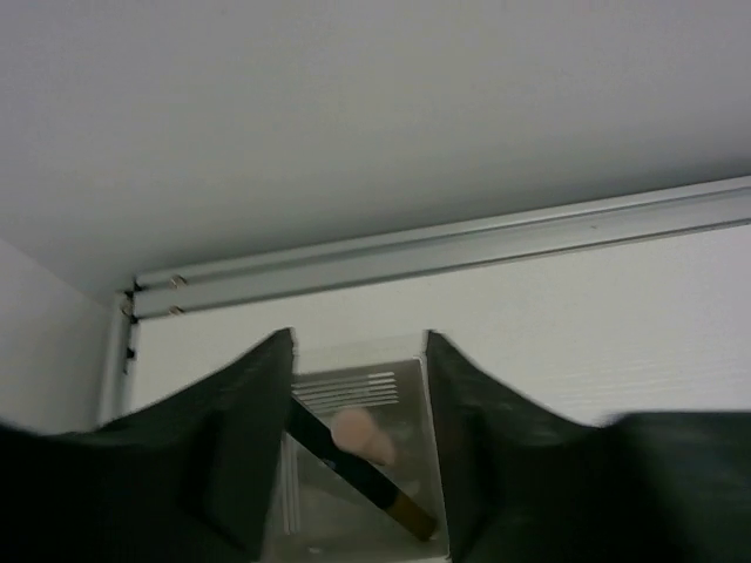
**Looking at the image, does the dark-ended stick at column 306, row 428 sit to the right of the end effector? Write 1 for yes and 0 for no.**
0

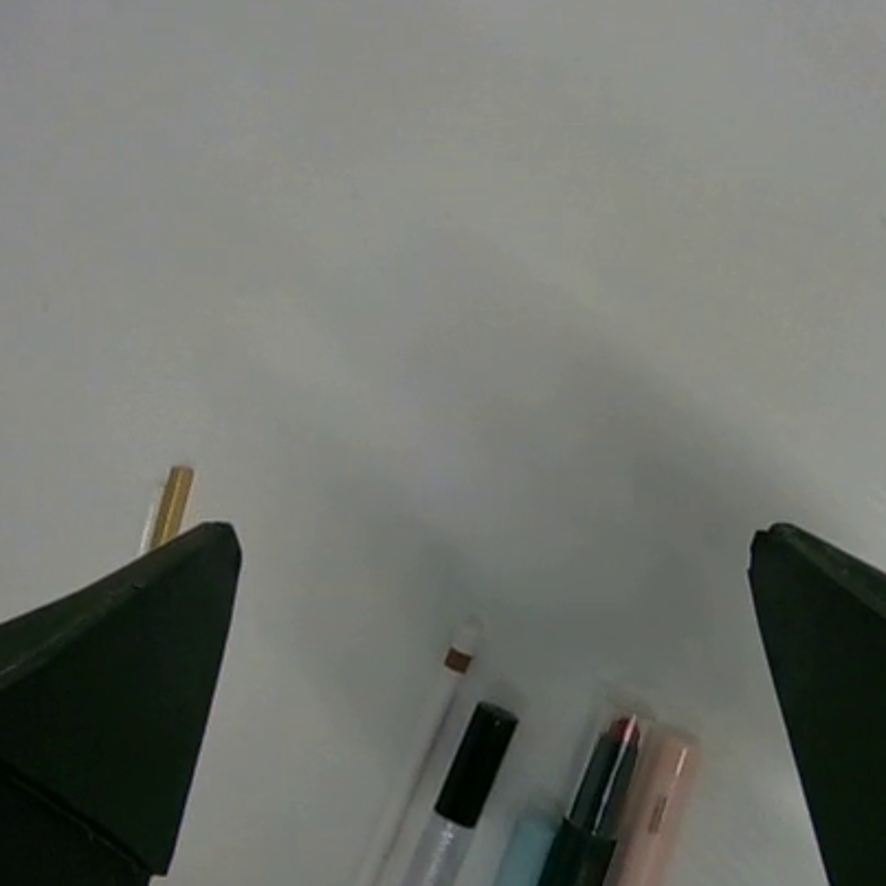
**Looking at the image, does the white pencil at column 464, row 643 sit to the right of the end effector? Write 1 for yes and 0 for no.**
0

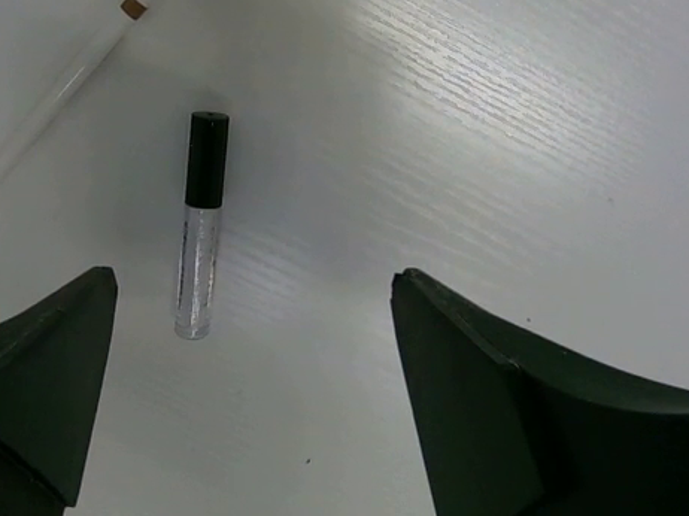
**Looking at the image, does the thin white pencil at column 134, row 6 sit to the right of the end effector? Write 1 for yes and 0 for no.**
0

